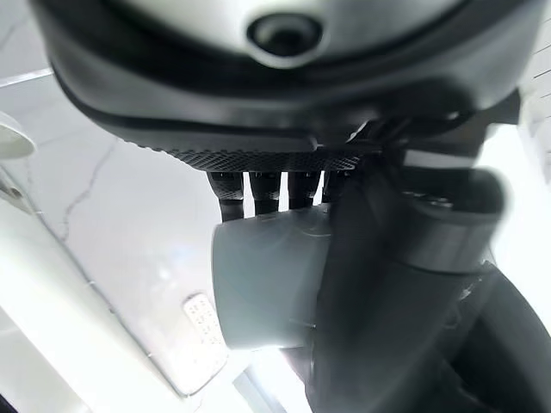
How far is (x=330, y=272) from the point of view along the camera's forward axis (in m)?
0.078

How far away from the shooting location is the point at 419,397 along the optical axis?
6.8 cm

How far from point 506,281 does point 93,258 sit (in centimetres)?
78.1

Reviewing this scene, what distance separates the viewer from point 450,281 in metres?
0.060

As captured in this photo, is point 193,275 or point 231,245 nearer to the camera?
point 231,245

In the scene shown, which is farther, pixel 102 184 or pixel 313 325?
pixel 102 184

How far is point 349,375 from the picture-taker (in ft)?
0.232

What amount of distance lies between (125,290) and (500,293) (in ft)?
2.541

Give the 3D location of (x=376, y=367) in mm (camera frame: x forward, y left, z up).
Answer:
(66, -22, -38)

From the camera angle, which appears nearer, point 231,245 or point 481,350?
point 481,350

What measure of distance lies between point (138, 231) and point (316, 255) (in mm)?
732

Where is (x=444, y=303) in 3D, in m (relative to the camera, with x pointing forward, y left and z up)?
(0.062, -0.037, -0.020)

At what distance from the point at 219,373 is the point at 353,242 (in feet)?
2.798

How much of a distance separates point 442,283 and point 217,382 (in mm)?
865

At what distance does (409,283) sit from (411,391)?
30mm

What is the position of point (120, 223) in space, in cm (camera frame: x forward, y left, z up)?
(67.7, 43.2, -1.7)

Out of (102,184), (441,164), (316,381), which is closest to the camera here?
(441,164)

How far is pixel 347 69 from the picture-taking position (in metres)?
0.047

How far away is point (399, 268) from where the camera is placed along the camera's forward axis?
0.061 meters

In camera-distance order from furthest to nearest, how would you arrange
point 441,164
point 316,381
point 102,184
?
1. point 102,184
2. point 316,381
3. point 441,164

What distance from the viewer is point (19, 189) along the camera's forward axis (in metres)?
0.580

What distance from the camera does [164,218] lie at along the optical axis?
0.734 metres

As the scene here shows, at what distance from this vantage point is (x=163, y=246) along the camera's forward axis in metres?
0.723
